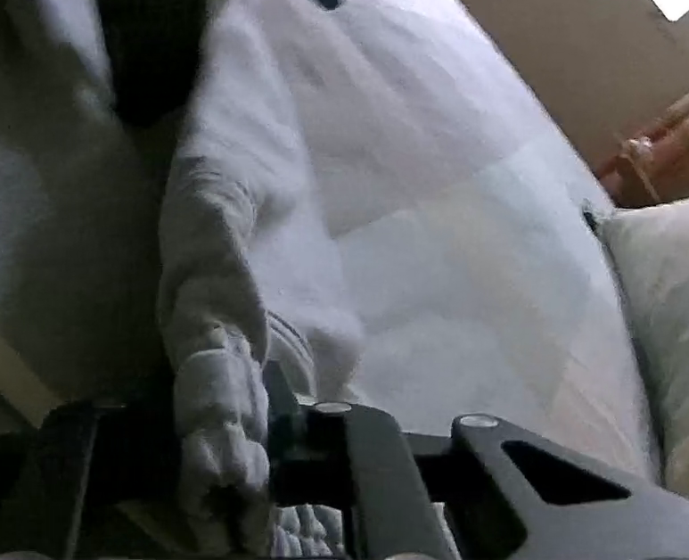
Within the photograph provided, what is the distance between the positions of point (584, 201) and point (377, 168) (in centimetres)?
68.2

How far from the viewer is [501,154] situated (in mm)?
715

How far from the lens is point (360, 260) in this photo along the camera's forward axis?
0.335 meters

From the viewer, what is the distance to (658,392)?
2.353 feet

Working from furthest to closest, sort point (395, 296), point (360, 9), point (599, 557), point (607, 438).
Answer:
point (360, 9)
point (607, 438)
point (395, 296)
point (599, 557)

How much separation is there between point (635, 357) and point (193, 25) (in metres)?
0.636

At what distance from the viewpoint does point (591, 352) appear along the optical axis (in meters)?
0.575

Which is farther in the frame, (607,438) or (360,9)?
(360,9)

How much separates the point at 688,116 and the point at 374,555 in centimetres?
274.4

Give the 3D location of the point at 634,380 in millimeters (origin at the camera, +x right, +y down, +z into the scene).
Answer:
(311, 108, 664)

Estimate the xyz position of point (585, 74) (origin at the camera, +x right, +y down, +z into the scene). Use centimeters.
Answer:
(102.5, -81.8, 257.4)

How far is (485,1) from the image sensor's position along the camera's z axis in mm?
2642

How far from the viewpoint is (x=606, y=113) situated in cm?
257.7

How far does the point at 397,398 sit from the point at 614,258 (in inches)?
30.46

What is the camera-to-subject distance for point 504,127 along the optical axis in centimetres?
82.6

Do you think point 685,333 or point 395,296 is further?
point 685,333

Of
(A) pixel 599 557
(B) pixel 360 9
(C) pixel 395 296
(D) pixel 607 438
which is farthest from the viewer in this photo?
(B) pixel 360 9

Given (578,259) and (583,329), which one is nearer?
(583,329)

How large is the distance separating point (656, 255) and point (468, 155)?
17.85 inches

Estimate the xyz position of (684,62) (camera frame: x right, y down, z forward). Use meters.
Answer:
(1.452, -0.849, 2.432)

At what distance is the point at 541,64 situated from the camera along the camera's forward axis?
8.615 feet

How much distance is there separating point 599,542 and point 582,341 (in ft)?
1.767

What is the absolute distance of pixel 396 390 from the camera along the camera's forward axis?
11.68 inches
